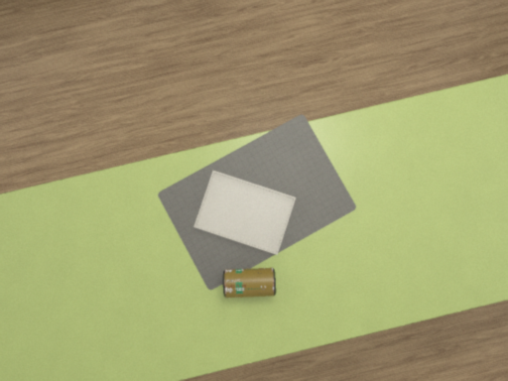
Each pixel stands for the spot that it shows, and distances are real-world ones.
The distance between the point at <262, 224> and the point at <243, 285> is 15.8 cm.
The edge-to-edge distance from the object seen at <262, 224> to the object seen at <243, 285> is 3.4 cm.
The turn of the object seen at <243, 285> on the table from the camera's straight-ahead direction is 87 deg.
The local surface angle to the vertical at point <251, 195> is 90 deg.
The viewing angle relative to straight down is 4 deg.
